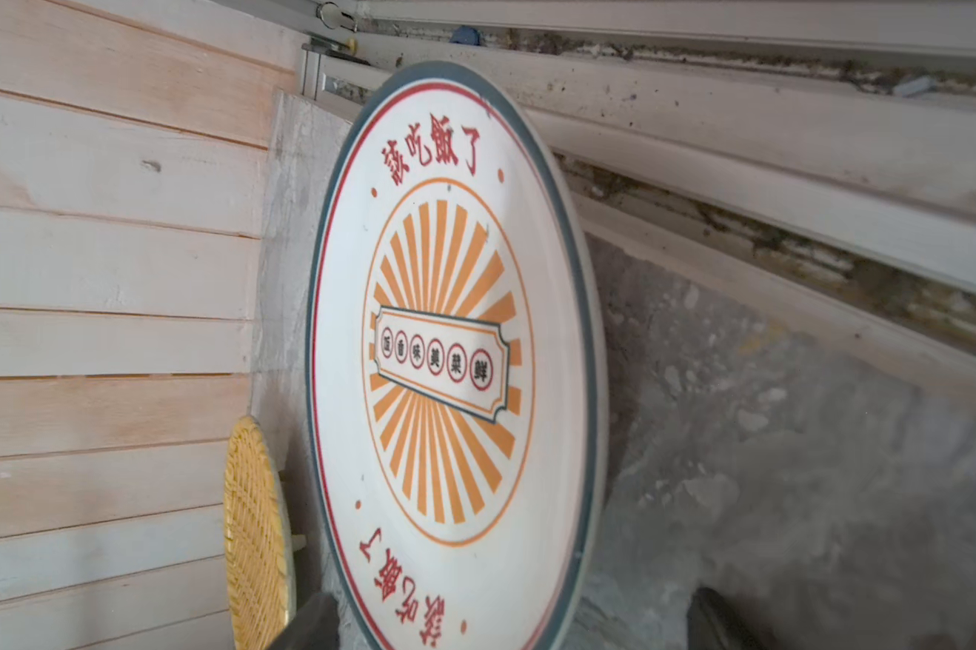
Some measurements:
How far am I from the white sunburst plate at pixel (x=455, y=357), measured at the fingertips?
79 millimeters.
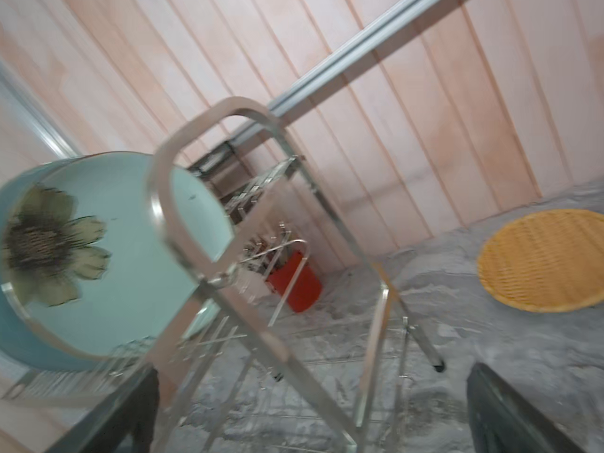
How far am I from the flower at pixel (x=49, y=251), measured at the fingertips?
275 millimeters.
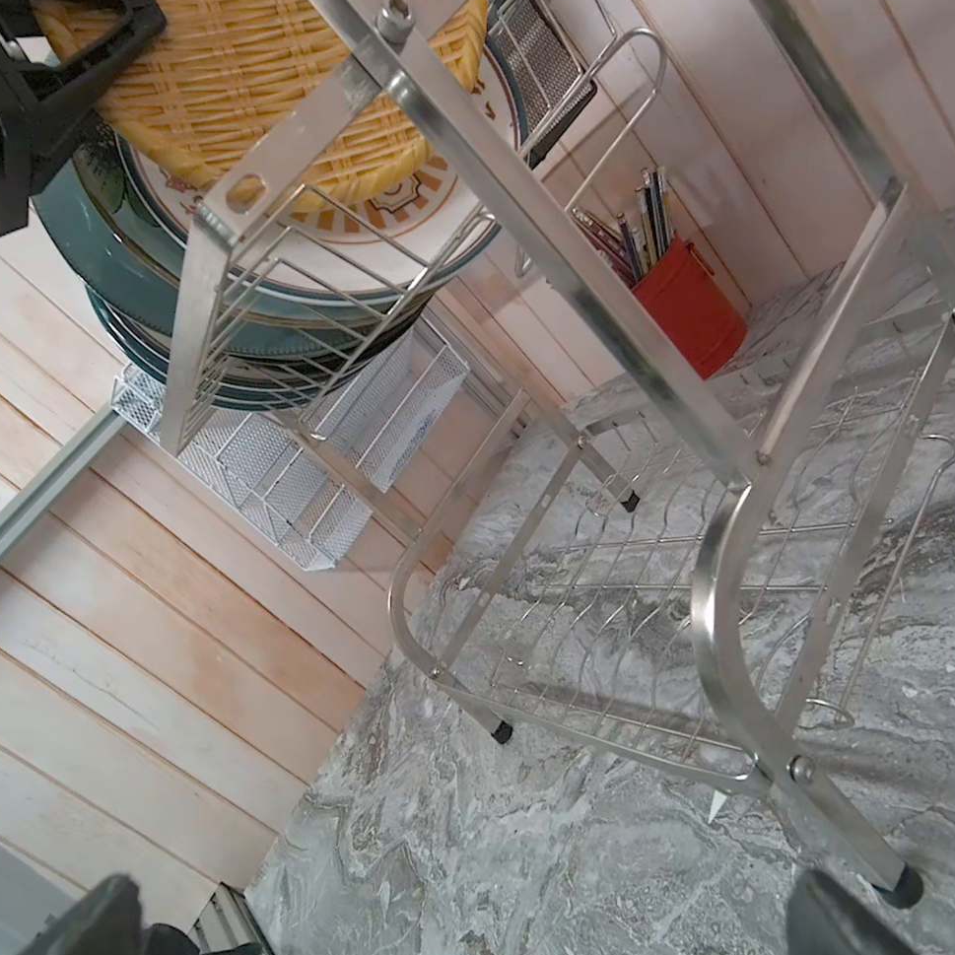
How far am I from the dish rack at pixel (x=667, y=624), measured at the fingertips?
405 millimeters.
